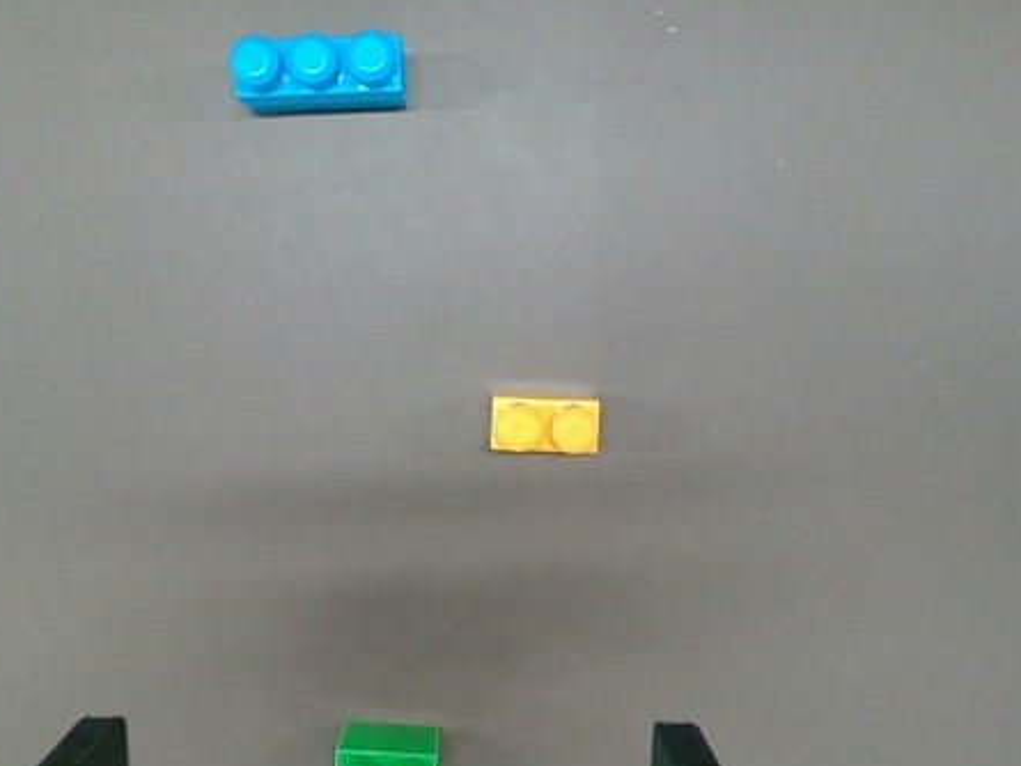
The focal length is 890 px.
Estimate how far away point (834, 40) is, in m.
0.524
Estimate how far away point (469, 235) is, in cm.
54.1
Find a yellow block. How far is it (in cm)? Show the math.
Position in the image: (526, 425)
Opposite edges: (492, 424), (597, 424)
Size in the image = 597 - 492 = 105 px
True size ≈ 6.0 cm
Distance from the camera = focal length · true size / size in the image = 890 · 6.0 / 105 = 50.9 cm
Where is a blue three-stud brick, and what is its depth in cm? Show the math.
Position in the image: (308, 74)
Opposite edges: (233, 75), (402, 69)
Size in the image = √((402 - 233)² + (75 - 69)²) = 169 px
True size ≈ 9.3 cm
Distance from the camera = focal length · true size / size in the image = 890 · 9.3 / 169 = 49.0 cm
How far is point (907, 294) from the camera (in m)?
0.542
